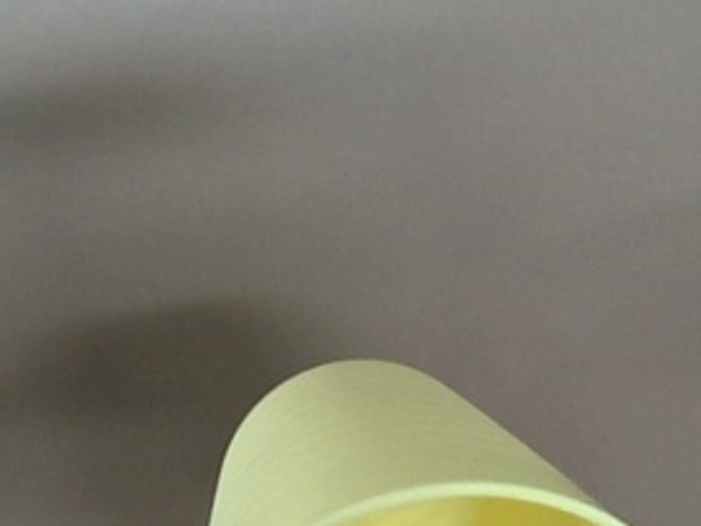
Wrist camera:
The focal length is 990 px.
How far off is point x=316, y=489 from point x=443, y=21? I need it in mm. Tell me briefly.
Best guess: 178 millimeters.

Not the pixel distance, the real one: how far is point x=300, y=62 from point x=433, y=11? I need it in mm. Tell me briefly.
41 millimeters

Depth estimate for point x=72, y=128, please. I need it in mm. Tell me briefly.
Approximately 272 millimeters.

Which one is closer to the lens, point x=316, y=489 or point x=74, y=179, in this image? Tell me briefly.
Point x=316, y=489, by the look of it.

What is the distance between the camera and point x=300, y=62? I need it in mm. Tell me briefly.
The depth is 281 millimeters.

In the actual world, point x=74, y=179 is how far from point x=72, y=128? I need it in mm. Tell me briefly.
Around 15 millimeters, point to point.

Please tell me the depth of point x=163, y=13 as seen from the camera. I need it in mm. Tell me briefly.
Roughly 268 millimeters.

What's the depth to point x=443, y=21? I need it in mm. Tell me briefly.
Approximately 286 millimeters.

